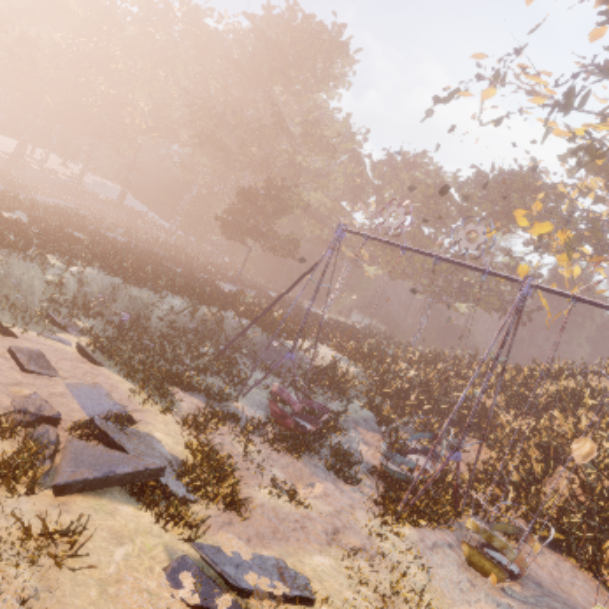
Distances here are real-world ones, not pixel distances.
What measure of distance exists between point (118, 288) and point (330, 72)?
39.9 m

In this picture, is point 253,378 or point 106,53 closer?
point 253,378

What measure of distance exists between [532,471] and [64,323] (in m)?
15.2

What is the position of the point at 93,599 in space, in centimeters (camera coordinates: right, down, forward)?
(-250, 343, 657)

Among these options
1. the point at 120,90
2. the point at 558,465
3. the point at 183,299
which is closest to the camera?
the point at 558,465

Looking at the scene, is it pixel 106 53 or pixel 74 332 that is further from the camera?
pixel 106 53

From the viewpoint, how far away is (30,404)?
1031cm

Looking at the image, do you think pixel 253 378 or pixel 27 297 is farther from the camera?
pixel 253 378

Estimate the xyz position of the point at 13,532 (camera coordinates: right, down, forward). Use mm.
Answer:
(-3651, 2837, 6765)

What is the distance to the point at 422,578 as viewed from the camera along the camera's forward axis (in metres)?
11.4

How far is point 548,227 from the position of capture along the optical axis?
27.7 meters

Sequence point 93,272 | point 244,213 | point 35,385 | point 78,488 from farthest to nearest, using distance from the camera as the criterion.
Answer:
1. point 244,213
2. point 93,272
3. point 35,385
4. point 78,488

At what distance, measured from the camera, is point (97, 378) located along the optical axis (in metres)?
13.6

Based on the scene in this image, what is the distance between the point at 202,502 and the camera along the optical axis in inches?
395

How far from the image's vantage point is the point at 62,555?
6760 millimetres

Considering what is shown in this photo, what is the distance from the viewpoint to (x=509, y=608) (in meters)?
12.5

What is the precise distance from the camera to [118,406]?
12.2 meters

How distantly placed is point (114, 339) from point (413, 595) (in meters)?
11.0

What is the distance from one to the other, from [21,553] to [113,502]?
219cm

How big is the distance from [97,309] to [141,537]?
1256 centimetres

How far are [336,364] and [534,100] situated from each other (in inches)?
534

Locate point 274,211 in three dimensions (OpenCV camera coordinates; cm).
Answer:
(-244, -705, 4175)

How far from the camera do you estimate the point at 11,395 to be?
1055 cm
